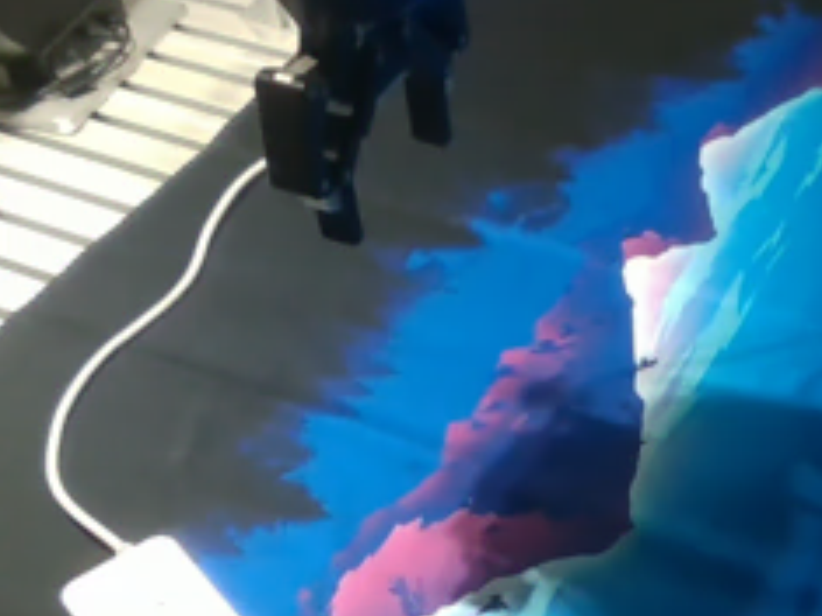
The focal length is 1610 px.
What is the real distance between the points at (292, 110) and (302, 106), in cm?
0.7
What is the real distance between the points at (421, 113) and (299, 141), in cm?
12.8
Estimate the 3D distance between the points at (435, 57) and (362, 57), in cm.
6.0
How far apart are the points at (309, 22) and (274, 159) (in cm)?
6.4
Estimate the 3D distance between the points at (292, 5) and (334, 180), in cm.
8.2
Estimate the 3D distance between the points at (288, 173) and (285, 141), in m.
0.02
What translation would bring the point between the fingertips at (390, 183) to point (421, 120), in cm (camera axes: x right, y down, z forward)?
1.4, -3.7, 1.8
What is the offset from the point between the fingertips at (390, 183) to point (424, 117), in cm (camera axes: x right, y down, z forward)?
1.7, -3.8, 1.5
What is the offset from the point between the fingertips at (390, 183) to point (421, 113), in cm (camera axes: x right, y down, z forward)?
1.5, -4.0, 1.4
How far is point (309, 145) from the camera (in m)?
0.74
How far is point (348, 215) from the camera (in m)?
0.79
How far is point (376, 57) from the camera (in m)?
0.75
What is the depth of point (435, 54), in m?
0.80
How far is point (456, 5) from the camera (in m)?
0.81
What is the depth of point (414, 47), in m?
0.78
